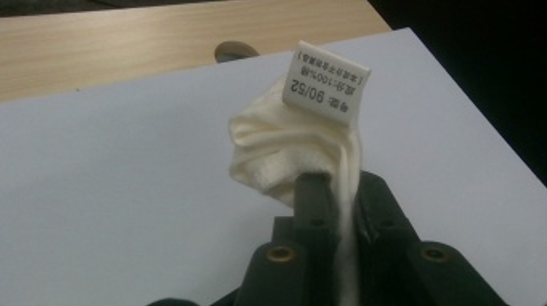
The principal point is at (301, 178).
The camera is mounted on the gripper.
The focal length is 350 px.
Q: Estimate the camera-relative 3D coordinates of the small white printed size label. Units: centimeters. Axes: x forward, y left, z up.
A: (10.2, -0.7, 2.9)
